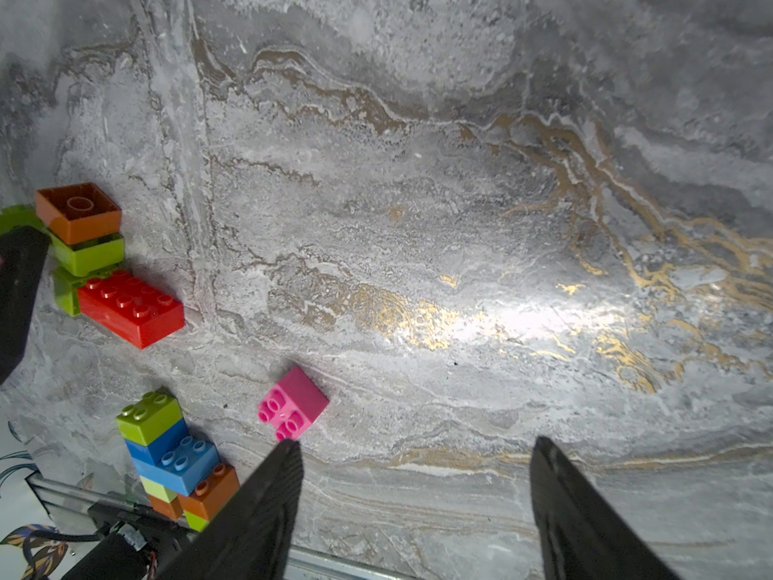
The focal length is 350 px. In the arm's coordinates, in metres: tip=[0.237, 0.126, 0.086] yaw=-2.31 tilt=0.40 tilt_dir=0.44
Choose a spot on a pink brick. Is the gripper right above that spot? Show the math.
Pink brick: at (295, 402)
Spot straight below the gripper: (481, 321)
Error right in the picture: about -0.107 m
Error up in the picture: about -0.065 m
Picture right, in the arm's axes = (cos(yaw), sin(yaw)) = (cos(-2.31), sin(-2.31)) = (-0.674, -0.739)
Picture up, in the arm's axes = (-sin(yaw), cos(yaw)) = (0.739, -0.674)
Move = error right * picture right + error up * picture up = -0.107 * (-0.674, -0.739) + (-0.065) * (0.739, -0.674) = (0.024, 0.123) m
New position = tip + move = (0.237, 0.126) + (0.024, 0.123) = (0.261, 0.249) m
Length of the move = sqrt(0.024^2 + 0.123^2) = 0.125 m
Lined up (within 0.02 m)? 0.125 >= 0.02, so no
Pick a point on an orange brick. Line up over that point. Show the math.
Orange brick: at (211, 493)
Spot straight below the gripper: (481, 321)
Error right in the picture: about -0.206 m
Error up in the picture: about -0.177 m
Picture right, in the arm's axes = (cos(yaw), sin(yaw)) = (cos(-2.31), sin(-2.31)) = (-0.674, -0.739)
Picture up, in the arm's axes = (-sin(yaw), cos(yaw)) = (0.739, -0.674)
Move = error right * picture right + error up * picture up = -0.206 * (-0.674, -0.739) + (-0.177) * (0.739, -0.674) = (0.008, 0.272) m
New position = tip + move = (0.237, 0.126) + (0.008, 0.272) = (0.245, 0.398) m
Length of the move = sqrt(0.008^2 + 0.272^2) = 0.272 m
Lined up already (within 0.02 m)? 0.272 >= 0.02, so no
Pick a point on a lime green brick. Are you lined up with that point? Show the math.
Lime green brick: at (145, 419)
Spot straight below the gripper: (481, 321)
Error right in the picture: about -0.259 m
Error up in the picture: about -0.123 m
Picture right, in the arm's axes = (cos(yaw), sin(yaw)) = (cos(-2.31), sin(-2.31)) = (-0.674, -0.739)
Picture up, in the arm's axes = (-sin(yaw), cos(yaw)) = (0.739, -0.674)
Move = error right * picture right + error up * picture up = -0.259 * (-0.674, -0.739) + (-0.123) * (0.739, -0.674) = (0.084, 0.274) m
New position = tip + move = (0.237, 0.126) + (0.084, 0.274) = (0.321, 0.400) m
Length of the move = sqrt(0.084^2 + 0.274^2) = 0.287 m
Lined up (within 0.02 m)? 0.287 >= 0.02, so no
